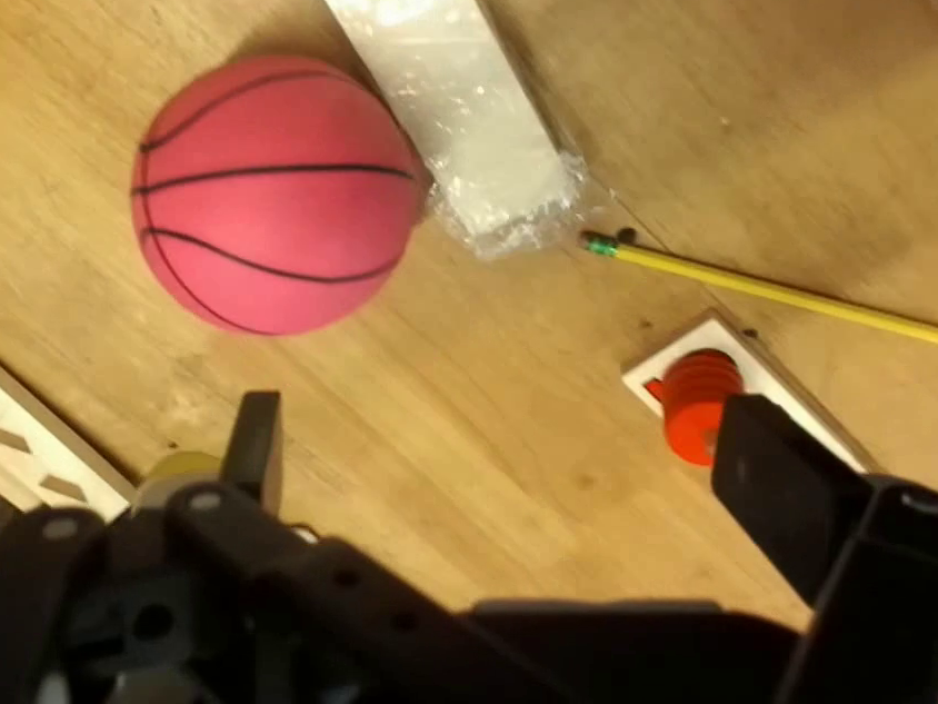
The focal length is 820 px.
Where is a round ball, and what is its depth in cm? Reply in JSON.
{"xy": [278, 179], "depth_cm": 28.9}
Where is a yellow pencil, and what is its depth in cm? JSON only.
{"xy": [604, 246], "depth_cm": 37.9}
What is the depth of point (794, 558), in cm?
13.4
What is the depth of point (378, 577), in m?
0.092
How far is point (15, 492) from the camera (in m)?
0.557
